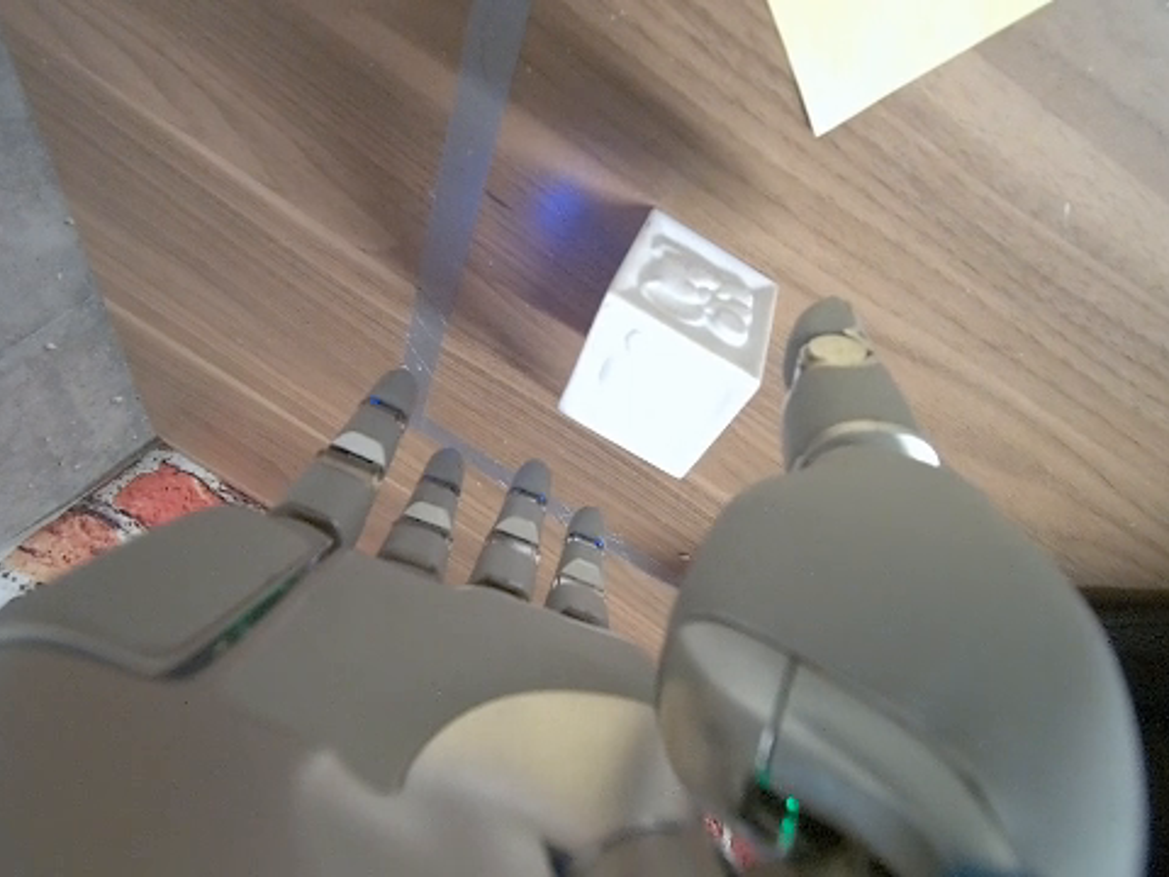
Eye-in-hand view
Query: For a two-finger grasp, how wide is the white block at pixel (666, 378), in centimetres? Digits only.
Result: 5.2
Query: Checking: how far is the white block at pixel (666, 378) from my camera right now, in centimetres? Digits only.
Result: 17.3
